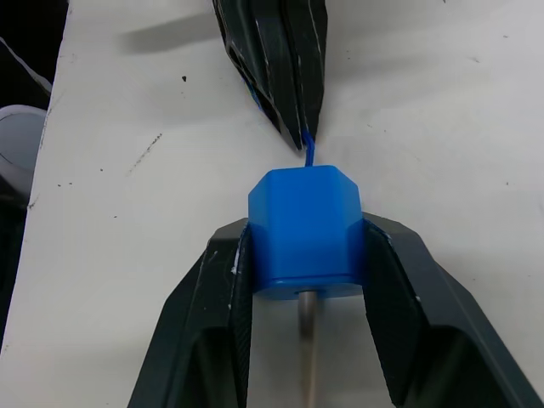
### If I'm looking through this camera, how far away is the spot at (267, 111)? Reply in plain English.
In this image, the depth of the spot at (267, 111) is roughly 0.113 m.

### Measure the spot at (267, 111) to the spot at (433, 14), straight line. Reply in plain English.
The vector from the spot at (267, 111) to the spot at (433, 14) has a length of 0.086 m.

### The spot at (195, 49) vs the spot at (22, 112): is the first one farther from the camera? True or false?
false

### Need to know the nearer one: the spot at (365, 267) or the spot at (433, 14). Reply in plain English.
Depth-wise, of the spot at (365, 267) and the spot at (433, 14), the nearer is the spot at (365, 267).

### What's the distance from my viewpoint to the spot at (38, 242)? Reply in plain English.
The spot at (38, 242) sits 0.110 m from the camera.

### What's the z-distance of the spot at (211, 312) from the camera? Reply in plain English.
The range from the camera to the spot at (211, 312) is 0.060 m.

